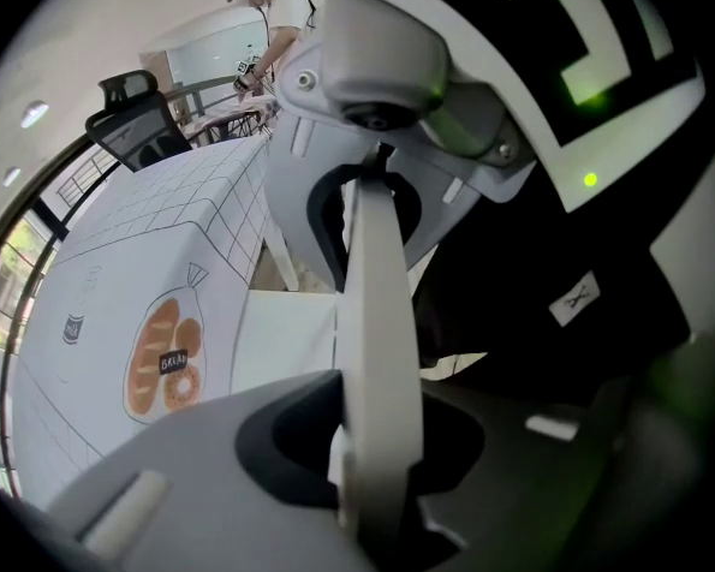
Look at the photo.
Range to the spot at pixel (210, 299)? approximately 8.6 inches
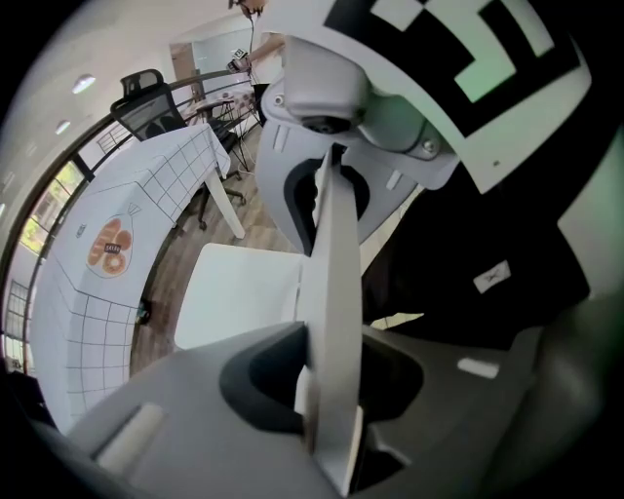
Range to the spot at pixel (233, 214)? approximately 32.0 inches
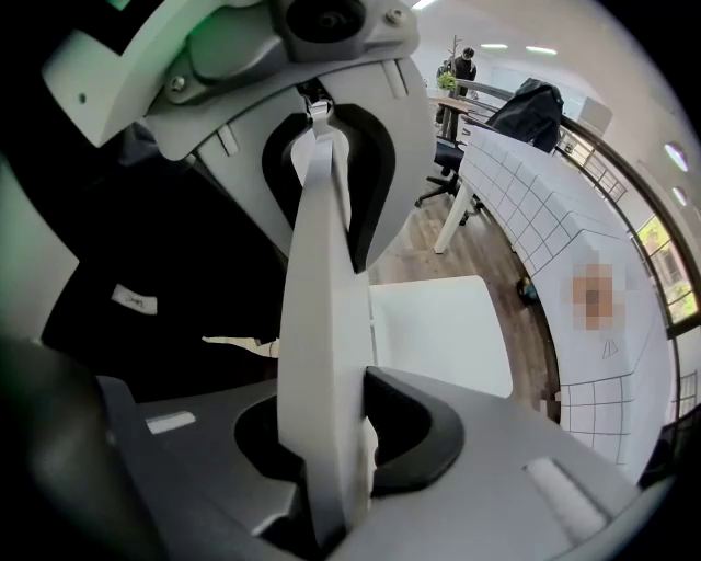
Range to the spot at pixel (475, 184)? approximately 19.4 inches
